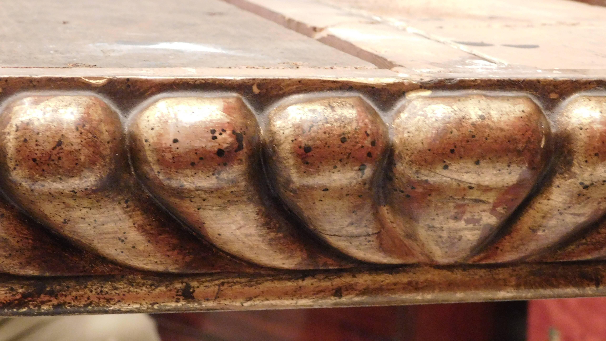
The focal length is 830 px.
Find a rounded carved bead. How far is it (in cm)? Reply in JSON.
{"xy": [218, 178], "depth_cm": 18.5}
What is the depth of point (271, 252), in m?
0.203
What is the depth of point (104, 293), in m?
0.216
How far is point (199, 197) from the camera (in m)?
0.188
